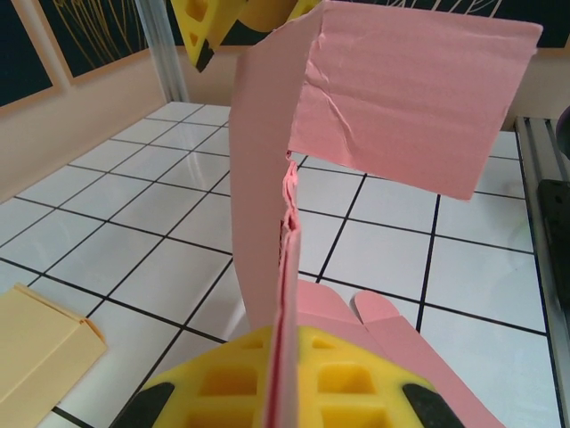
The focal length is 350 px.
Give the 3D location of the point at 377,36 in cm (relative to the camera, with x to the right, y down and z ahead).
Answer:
(2.2, -4.3, 8.3)

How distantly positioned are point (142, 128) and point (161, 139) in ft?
0.26

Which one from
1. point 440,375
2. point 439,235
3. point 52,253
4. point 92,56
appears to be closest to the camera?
point 440,375

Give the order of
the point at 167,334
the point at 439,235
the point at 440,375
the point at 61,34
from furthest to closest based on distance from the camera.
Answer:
the point at 61,34, the point at 439,235, the point at 167,334, the point at 440,375

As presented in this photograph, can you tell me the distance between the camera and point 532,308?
1.015ft

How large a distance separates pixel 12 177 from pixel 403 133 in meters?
0.67

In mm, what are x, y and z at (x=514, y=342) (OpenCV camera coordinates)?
(190, 104, 286)

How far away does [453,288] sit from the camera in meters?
0.34

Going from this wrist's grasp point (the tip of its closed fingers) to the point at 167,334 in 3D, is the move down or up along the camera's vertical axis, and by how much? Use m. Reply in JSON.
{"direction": "down", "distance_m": 0.075}

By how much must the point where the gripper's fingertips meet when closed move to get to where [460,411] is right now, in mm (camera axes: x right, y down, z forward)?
(122, 102, 149)

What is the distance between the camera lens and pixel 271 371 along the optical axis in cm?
6.7

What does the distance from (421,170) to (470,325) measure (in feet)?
0.90

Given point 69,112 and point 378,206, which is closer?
point 378,206

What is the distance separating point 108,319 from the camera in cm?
34.3

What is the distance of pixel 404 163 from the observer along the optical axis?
8.6 centimetres

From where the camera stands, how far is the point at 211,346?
1.017ft

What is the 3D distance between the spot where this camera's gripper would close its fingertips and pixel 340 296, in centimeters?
25.5

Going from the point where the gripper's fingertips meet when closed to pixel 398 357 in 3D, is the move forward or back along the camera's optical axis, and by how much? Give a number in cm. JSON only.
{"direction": "forward", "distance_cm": 18.1}

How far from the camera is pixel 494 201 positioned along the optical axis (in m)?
0.43

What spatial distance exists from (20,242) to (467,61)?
1.764 feet

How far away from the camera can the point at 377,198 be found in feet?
1.50

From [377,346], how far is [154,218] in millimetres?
323

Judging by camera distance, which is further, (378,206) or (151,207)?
(151,207)

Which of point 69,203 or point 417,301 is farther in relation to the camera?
point 69,203

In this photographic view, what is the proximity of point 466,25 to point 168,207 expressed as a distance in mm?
454

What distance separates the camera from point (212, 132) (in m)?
0.66

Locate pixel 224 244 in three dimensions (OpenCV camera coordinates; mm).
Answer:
(-68, 34, 413)
